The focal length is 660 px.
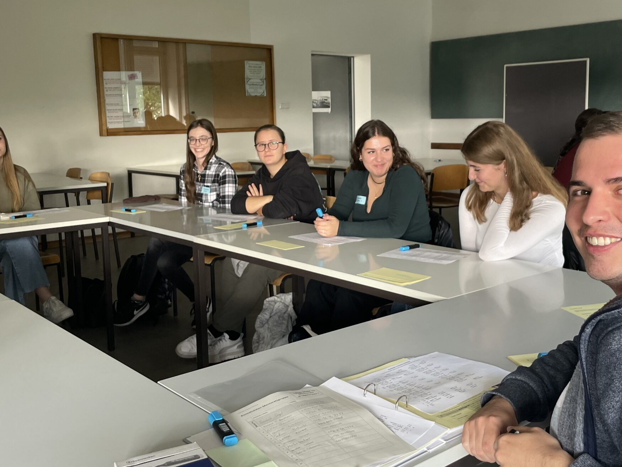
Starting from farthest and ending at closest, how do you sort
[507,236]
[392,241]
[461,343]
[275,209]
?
[275,209] → [392,241] → [507,236] → [461,343]

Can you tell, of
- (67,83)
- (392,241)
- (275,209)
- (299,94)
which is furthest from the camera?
(299,94)

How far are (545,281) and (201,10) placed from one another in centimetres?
604

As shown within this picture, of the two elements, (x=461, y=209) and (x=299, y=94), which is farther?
(x=299, y=94)

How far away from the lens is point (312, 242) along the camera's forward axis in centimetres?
293

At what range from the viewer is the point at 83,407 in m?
1.28

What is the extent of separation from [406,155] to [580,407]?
241 cm

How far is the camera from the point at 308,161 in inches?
293

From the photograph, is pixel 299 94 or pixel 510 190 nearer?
pixel 510 190

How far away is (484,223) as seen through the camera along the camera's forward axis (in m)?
2.69

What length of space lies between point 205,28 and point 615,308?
700 centimetres

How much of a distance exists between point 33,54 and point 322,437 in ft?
20.1

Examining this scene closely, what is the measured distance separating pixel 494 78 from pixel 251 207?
602 centimetres

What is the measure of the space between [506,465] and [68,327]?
10.9ft

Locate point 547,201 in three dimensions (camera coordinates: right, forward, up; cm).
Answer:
(89, 244, 12)

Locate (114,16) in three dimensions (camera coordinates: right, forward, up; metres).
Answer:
(-1.97, 6.65, 2.18)

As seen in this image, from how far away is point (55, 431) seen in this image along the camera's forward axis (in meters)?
1.20

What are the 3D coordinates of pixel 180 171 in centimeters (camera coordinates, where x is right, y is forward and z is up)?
(-88, 454, 42)

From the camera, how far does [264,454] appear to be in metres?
1.07

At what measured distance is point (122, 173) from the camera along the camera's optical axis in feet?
22.9

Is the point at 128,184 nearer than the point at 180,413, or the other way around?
the point at 180,413

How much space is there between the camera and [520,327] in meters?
1.69

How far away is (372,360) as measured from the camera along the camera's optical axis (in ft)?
4.90
